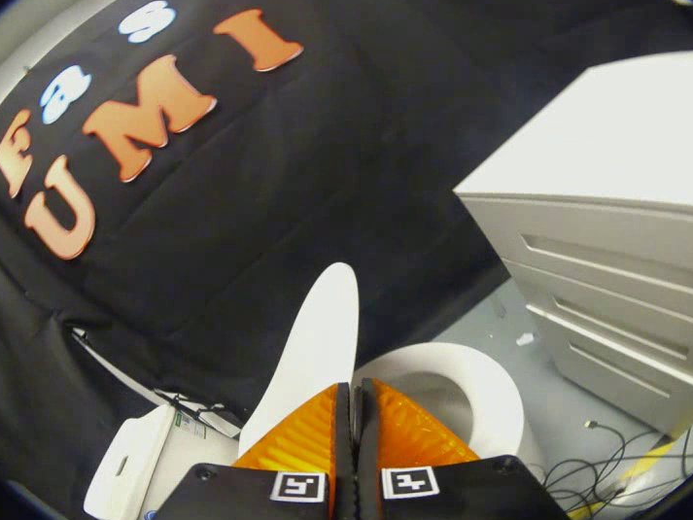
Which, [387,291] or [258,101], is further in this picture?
[387,291]

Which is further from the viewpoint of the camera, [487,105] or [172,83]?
[487,105]

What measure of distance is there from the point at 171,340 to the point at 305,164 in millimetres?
966

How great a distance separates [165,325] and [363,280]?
82.6 cm

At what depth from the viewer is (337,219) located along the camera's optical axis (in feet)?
3.647

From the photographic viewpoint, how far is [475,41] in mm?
839

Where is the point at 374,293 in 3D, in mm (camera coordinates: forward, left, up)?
(1248, -112, -152)

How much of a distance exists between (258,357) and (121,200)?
2.946ft

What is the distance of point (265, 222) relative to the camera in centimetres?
105.0

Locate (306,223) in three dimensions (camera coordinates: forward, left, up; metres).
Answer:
(1.089, 0.140, 0.148)

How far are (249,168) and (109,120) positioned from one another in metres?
0.620

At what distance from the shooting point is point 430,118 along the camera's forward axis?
105.8 centimetres

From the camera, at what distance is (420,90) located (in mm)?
1010

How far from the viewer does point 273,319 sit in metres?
1.183

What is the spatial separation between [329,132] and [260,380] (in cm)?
121.0

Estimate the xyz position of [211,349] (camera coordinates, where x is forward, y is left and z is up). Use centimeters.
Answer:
(117.5, 56.5, -43.2)

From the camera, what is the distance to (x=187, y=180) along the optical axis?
0.933 meters

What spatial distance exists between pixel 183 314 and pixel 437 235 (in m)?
1.073

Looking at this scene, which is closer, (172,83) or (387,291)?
(172,83)

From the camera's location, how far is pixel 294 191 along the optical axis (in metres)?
1.041

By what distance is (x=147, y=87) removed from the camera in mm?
771
